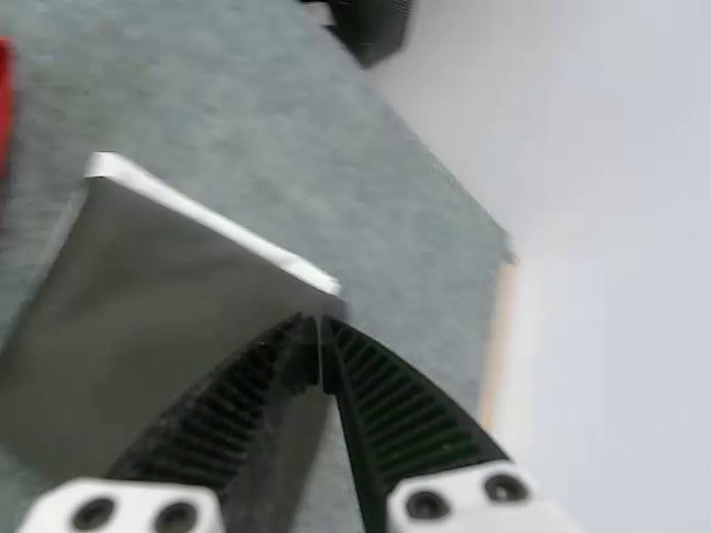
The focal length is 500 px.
> How far does the surface at (418, 112) sit from the olive shirt located at (144, 322)? Use inches. Number only.
27.4
> Depth of the surface at (336, 159) from the viewer? Use inches. Number only.
17.1
> Please determine how far apart the surface at (261, 272) and the surface at (266, 222) are. Use inches. Number only.
2.9
> Next, the distance between the surface at (336, 159) and the surface at (610, 422). Use inches. Number only.
13.6
> How much more distant than the olive shirt located at (144, 322) is the surface at (261, 272)? Use inches. Number only.
2.2
> I'd like the distance from the camera to the surface at (200, 319). Use inches. Number only.
10.8
